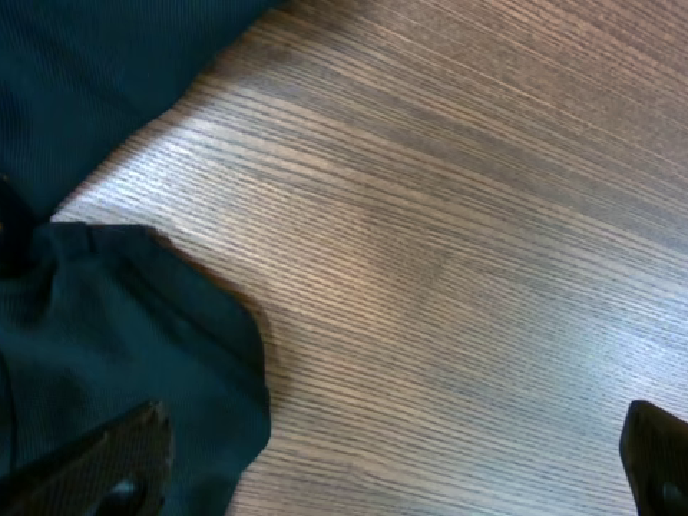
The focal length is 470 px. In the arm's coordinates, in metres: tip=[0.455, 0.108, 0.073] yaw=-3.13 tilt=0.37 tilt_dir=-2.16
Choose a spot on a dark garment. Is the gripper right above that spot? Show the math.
Dark garment: at (89, 328)
Where the gripper would land: (352, 315)
Error right in the picture ~ -0.080 m
Error up in the picture ~ 0.006 m (measured in the arm's xy plane; from this camera angle, the point appears below the landing spot)
Picture right, in the arm's axes = (cos(yaw), sin(yaw)) = (cos(-3.13), sin(-3.13)) = (-1.000, -0.012)
Picture up, in the arm's axes = (-sin(yaw), cos(yaw)) = (0.012, -1.000)
Move = error right * picture right + error up * picture up = -0.080 * (-1.000, -0.012) + 0.006 * (0.012, -1.000) = (0.080, -0.005) m
Goal = tip + move = (0.455, 0.108) + (0.080, -0.005) = (0.535, 0.103) m
Length of the move = sqrt(0.080**2 + (-0.005)**2) = 0.080 m
Lined up (within 0.02 m)? 0.080 >= 0.02, so no
